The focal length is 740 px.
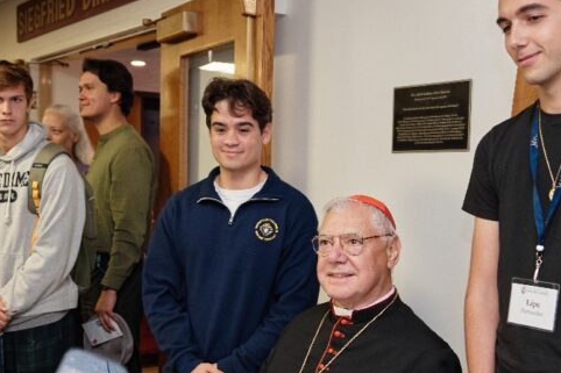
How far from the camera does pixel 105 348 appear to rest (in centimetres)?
293

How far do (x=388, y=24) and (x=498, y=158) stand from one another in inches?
45.3

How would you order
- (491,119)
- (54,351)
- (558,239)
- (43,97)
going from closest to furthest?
1. (558,239)
2. (491,119)
3. (54,351)
4. (43,97)

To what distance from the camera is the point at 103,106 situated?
3.94m

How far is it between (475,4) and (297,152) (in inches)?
40.8

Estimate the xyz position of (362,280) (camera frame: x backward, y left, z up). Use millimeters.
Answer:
(-1999, -221, -256)

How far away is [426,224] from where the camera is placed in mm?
2665

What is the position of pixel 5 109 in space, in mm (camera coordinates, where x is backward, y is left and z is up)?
(-2979, 1099, 303)

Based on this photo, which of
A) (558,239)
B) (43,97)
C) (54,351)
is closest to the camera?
(558,239)

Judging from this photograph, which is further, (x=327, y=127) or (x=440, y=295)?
(x=327, y=127)

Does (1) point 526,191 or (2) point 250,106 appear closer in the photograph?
(1) point 526,191

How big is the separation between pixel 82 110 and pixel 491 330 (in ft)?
9.27

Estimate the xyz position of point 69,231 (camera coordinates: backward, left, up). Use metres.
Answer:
(-2.89, 0.83, -0.18)

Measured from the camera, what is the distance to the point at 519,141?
1.80m

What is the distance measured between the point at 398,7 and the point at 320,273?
1.21m

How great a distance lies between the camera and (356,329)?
199 centimetres

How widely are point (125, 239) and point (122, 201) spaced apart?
0.20 m

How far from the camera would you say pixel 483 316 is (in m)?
1.84

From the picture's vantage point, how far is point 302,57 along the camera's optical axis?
326cm

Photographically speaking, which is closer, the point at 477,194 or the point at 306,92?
the point at 477,194

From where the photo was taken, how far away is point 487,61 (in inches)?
98.0

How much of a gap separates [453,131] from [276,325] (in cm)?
90

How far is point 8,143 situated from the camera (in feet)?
9.97
